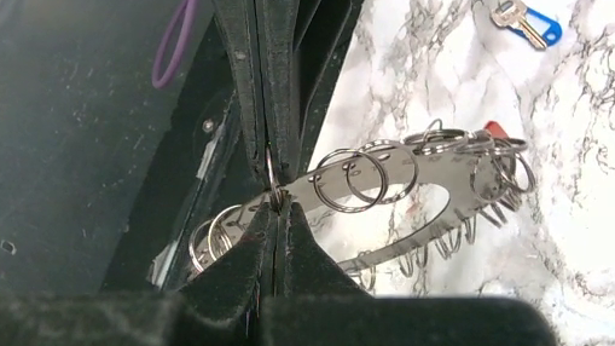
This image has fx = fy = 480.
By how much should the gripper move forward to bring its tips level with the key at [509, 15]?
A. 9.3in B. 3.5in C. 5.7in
A. 9.3in
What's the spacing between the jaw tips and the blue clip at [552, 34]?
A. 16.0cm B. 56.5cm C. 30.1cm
C. 30.1cm
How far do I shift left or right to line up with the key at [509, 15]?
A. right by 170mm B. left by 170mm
A. right by 170mm
